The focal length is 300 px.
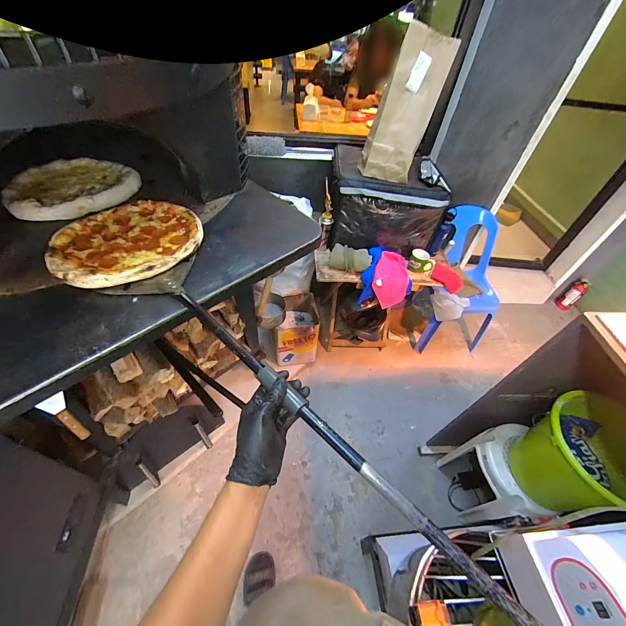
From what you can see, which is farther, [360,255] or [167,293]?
[360,255]

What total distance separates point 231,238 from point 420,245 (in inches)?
40.52

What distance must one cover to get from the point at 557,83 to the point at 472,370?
1517 mm

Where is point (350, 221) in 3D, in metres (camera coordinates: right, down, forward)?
(0.165, -0.407, 1.319)

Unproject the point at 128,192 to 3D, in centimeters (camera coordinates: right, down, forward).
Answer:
(-48.0, -31.4, 77.1)

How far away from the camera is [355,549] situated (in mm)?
1247

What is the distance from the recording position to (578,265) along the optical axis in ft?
7.18

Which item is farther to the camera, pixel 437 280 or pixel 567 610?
pixel 437 280

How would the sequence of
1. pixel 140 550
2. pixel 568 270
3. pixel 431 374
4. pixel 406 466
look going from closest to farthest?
1. pixel 140 550
2. pixel 406 466
3. pixel 431 374
4. pixel 568 270

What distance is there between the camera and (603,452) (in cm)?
98.7

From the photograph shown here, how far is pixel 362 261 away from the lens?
4.346 ft

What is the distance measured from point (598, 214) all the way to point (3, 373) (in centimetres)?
295.8

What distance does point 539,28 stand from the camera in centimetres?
106.5

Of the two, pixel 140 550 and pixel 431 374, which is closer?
pixel 140 550

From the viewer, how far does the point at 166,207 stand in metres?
0.73

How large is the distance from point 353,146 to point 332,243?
467mm

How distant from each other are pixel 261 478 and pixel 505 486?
44.82 inches

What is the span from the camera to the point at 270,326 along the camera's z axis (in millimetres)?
1421

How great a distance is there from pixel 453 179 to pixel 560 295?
143.1cm

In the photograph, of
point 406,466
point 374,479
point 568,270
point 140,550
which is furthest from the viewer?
point 568,270

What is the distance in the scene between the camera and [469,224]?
168.3 cm

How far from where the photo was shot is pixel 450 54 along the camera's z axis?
41.87 inches

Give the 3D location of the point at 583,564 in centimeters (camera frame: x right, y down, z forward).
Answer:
(51.4, 47.7, 56.2)
